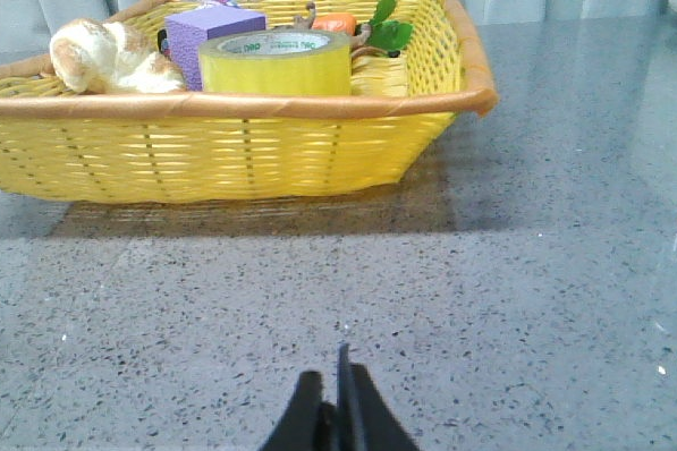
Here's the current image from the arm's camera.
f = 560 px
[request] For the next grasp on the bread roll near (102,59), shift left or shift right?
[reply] Left.
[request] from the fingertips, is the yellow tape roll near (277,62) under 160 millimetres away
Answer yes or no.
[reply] No.
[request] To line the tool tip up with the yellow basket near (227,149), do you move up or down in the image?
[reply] Up.
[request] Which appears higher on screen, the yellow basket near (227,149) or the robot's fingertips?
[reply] The yellow basket near (227,149).
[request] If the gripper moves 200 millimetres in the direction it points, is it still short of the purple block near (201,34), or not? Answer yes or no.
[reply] Yes.
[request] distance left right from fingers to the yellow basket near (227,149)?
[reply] Left by 50 millimetres.
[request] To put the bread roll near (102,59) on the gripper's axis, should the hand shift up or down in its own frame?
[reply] Up.
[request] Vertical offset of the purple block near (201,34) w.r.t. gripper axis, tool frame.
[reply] Up by 81 millimetres.
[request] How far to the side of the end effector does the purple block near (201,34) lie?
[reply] Left by 100 millimetres.
